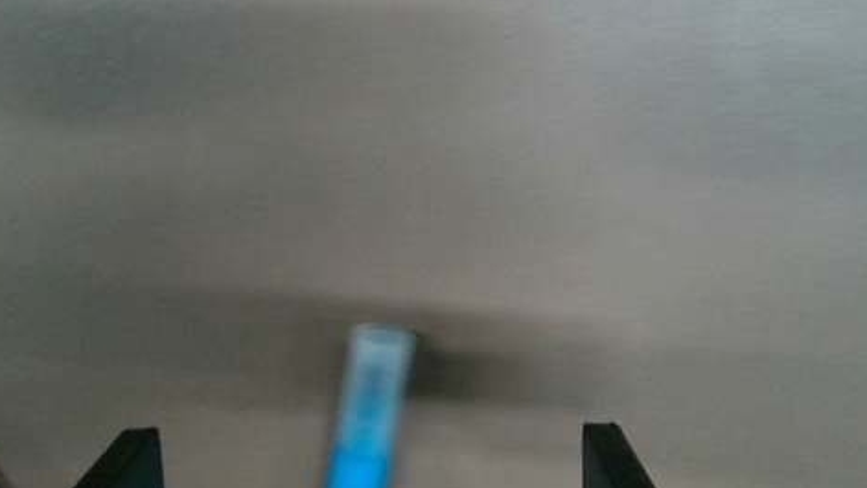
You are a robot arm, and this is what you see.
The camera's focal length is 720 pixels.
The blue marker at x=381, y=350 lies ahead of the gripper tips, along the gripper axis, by 35 mm.
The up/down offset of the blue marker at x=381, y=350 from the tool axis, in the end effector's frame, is 8 mm up.
